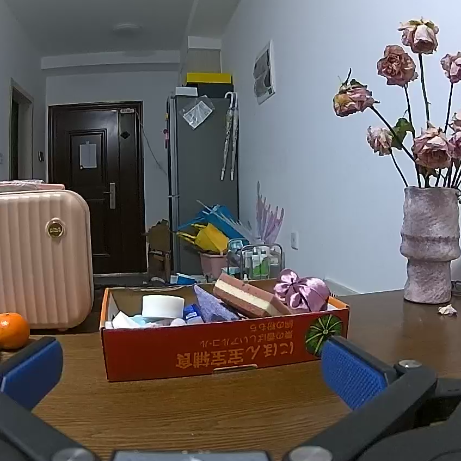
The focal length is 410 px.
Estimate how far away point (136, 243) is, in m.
4.966
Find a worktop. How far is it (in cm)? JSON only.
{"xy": [196, 408], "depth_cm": 40.8}
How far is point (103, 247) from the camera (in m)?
4.919
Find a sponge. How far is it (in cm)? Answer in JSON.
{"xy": [247, 296], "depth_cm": 51.4}
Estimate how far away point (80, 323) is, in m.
0.658
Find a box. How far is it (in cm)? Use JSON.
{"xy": [223, 345], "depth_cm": 48.6}
